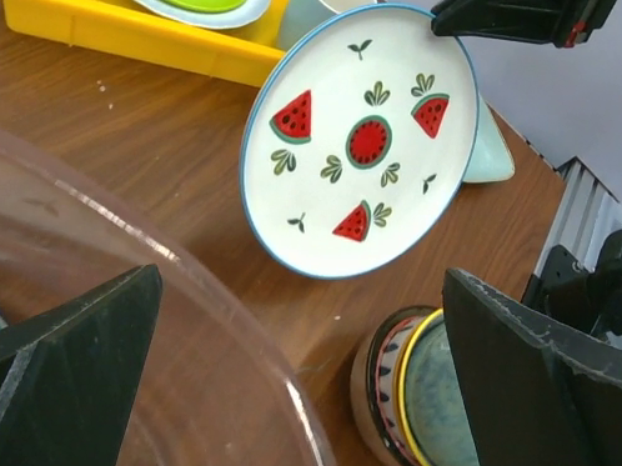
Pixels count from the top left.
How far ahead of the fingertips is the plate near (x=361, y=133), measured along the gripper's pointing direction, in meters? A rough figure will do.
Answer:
0.19 meters.
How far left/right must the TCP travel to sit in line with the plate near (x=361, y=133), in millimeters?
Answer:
Right by 35 millimeters.
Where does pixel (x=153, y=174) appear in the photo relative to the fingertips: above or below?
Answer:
Above.
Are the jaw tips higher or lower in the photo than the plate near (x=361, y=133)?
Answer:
Lower.
